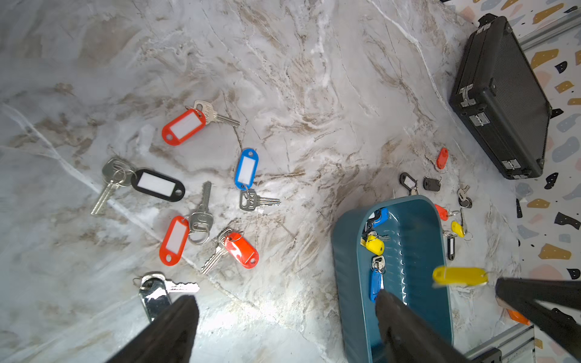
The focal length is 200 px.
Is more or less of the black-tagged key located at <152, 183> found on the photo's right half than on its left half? less
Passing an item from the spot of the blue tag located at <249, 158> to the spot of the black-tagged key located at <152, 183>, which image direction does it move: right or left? left
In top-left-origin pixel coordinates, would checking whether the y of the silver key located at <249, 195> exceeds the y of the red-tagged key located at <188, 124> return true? yes
